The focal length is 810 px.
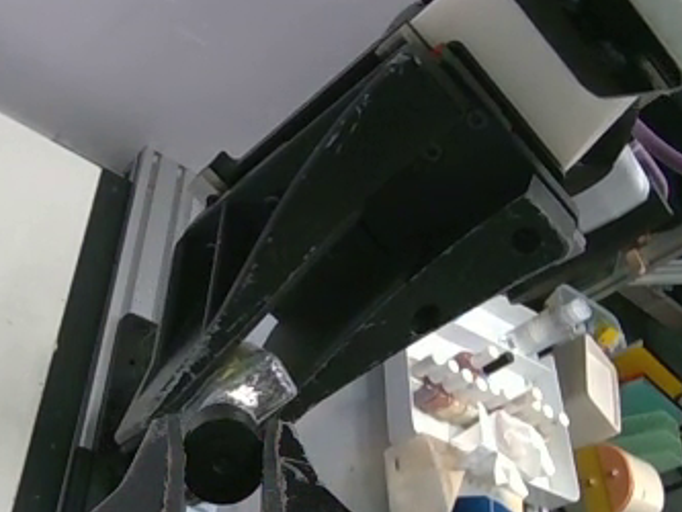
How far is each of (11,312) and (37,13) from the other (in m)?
0.28

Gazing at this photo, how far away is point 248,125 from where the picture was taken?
80.9 cm

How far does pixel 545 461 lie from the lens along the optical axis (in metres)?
0.90

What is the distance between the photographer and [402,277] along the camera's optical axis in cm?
22.7

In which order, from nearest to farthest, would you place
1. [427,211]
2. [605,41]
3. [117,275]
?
1. [605,41]
2. [427,211]
3. [117,275]

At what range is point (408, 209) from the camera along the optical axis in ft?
0.76

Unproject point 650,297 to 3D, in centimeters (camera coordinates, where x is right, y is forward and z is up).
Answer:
(113.9, 314.4, -16.4)

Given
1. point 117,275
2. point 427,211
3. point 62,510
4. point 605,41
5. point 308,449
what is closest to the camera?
point 605,41

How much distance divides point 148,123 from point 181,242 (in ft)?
1.91

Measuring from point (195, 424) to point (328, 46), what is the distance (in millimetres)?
649

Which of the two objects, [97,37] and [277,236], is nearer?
[277,236]

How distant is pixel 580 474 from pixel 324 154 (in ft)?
8.01

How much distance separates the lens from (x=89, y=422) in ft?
1.97

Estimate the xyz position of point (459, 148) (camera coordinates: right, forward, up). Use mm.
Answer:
(30, 221, 28)

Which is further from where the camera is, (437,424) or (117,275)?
(437,424)

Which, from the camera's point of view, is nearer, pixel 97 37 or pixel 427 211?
pixel 427 211

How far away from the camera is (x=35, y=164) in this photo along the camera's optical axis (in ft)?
2.34

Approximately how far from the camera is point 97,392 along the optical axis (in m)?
0.62

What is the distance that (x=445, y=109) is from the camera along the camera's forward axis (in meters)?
0.21

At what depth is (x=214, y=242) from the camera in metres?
0.25

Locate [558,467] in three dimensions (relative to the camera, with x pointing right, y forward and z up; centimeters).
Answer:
(24.5, 92.8, -24.2)

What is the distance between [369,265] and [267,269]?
0.04m

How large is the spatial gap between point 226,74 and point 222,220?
0.55m
